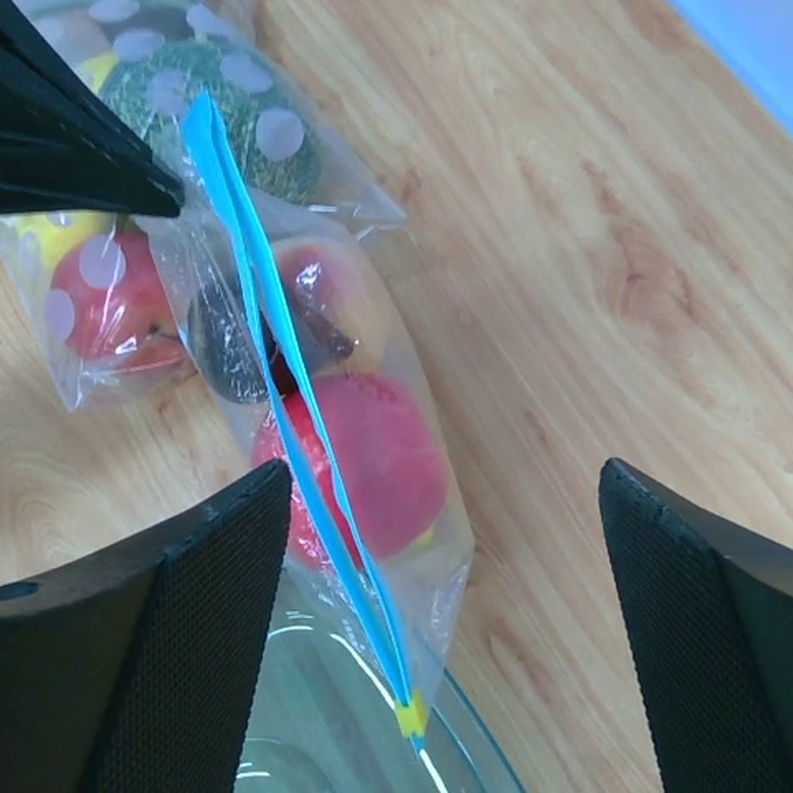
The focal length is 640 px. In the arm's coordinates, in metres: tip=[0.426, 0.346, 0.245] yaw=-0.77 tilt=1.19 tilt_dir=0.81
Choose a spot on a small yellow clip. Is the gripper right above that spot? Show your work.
Small yellow clip: at (412, 714)
Going straight down, the gripper lands at: (449, 534)
Error right in the picture ~ -0.012 m
Error up in the picture ~ -0.063 m
Picture right, in the arm's axes = (cos(yaw), sin(yaw)) = (cos(-0.77), sin(-0.77)) = (0.718, -0.696)
Picture up, in the arm's axes = (-sin(yaw), cos(yaw)) = (0.696, 0.718)
Move = error right * picture right + error up * picture up = -0.012 * (0.718, -0.696) + (-0.063) * (0.696, 0.718) = (-0.052, -0.037) m
New position = tip + move = (0.426, 0.346) + (-0.052, -0.037) = (0.374, 0.309) m
Distance to move = sqrt((-0.052)**2 + (-0.037)**2) = 0.064 m
Lined up (within 0.02 m)? 0.064 >= 0.02, so no
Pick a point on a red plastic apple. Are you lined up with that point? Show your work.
Red plastic apple: at (106, 301)
Going straight down, the gripper lands at: (449, 534)
Error right in the picture ~ -0.170 m
Error up in the picture ~ 0.115 m
Picture right, in the arm's axes = (cos(yaw), sin(yaw)) = (cos(-0.77), sin(-0.77)) = (0.718, -0.696)
Picture up, in the arm's axes = (-sin(yaw), cos(yaw)) = (0.696, 0.718)
Move = error right * picture right + error up * picture up = -0.170 * (0.718, -0.696) + 0.115 * (0.696, 0.718) = (-0.042, 0.201) m
New position = tip + move = (0.426, 0.346) + (-0.042, 0.201) = (0.384, 0.547) m
Distance to move = sqrt((-0.042)**2 + 0.201**2) = 0.205 m
Lined up (within 0.02 m)? 0.205 >= 0.02, so no
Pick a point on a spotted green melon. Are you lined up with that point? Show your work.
Spotted green melon: at (154, 86)
Going straight down, the gripper lands at: (449, 534)
Error right in the picture ~ -0.142 m
Error up in the picture ~ 0.209 m
Picture right, in the arm's axes = (cos(yaw), sin(yaw)) = (cos(-0.77), sin(-0.77)) = (0.718, -0.696)
Picture up, in the arm's axes = (-sin(yaw), cos(yaw)) = (0.696, 0.718)
Move = error right * picture right + error up * picture up = -0.142 * (0.718, -0.696) + 0.209 * (0.696, 0.718) = (0.044, 0.249) m
New position = tip + move = (0.426, 0.346) + (0.044, 0.249) = (0.470, 0.595) m
Distance to move = sqrt(0.044**2 + 0.249**2) = 0.253 m
Lined up (within 0.02 m)? 0.253 >= 0.02, so no
